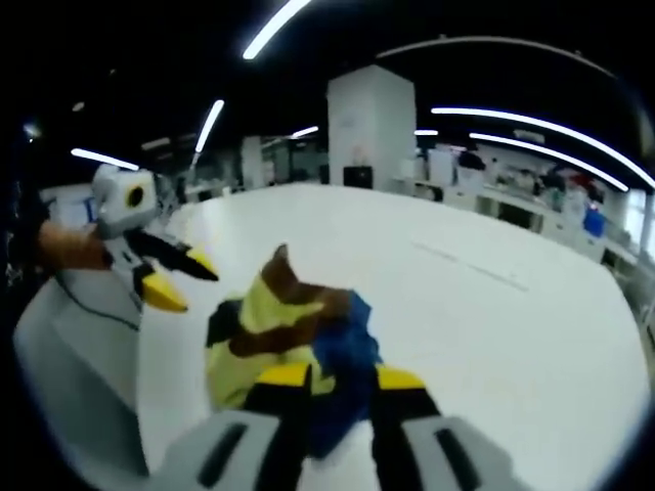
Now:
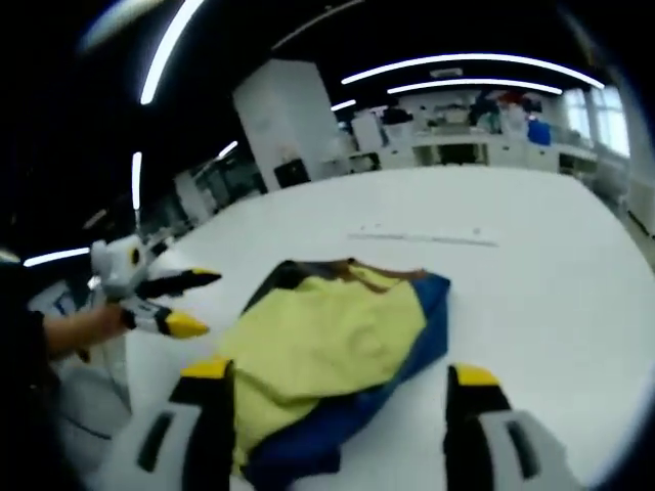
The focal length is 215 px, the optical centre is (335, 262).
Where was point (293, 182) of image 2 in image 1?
[355, 184]
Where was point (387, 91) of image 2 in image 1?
[469, 134]
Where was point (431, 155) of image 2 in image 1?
[491, 208]
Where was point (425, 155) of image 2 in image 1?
[485, 206]
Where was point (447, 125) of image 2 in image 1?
[514, 187]
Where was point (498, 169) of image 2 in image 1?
[547, 239]
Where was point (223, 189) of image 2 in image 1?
[285, 167]
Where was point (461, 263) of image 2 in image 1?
[498, 292]
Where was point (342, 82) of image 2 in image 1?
[432, 110]
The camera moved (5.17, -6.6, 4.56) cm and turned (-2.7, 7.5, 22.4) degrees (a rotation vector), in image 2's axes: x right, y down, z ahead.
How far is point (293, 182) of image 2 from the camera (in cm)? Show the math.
In image 1: (355, 184)
Lens distortion: small
Corrected for the turn = (355, 184) rotated by (2.7, -7.5, -22.4) degrees = (294, 176)
Shift in y = 176 - 182 = -6 px, too small to triangulate
Depth ≈ 262.5 cm
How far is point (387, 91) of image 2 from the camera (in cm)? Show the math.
In image 1: (469, 134)
Lens distortion: too large to triangulate
Depth ≈ 382.8 cm
